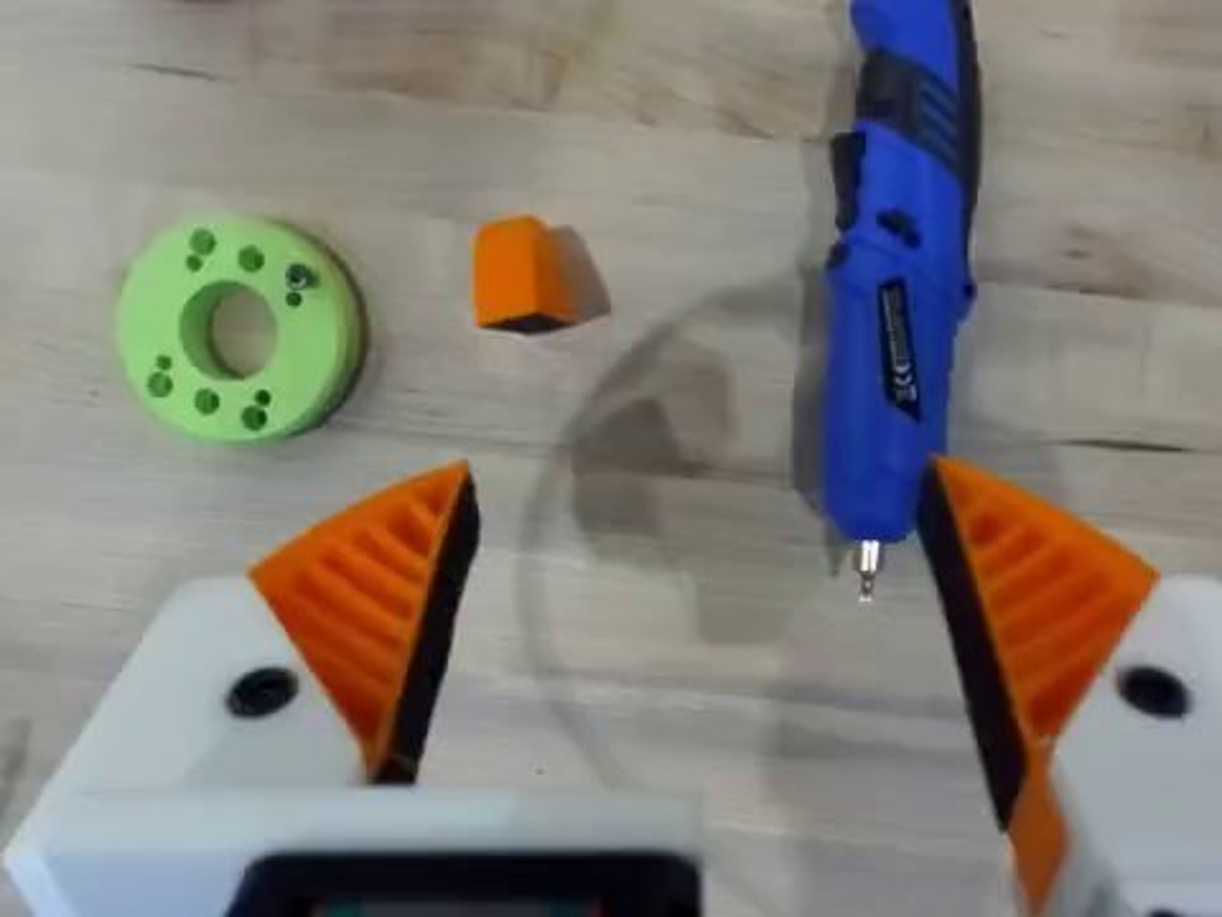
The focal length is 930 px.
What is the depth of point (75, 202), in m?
0.37
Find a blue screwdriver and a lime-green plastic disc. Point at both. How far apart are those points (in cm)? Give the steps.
Blue screwdriver: at (907, 161), depth: about 32.9 cm
Lime-green plastic disc: at (217, 255), depth: about 35.2 cm
Difference across the image: about 25.7 cm
Depth difference = 35.2 - 32.9 = 2.3 cm
Total distance = sqrt(difference across the image^2 + depth difference^2) = sqrt(25.7^2 + 2.3^2) = 25.8 cm
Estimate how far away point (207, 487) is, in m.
0.38
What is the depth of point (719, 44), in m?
0.36
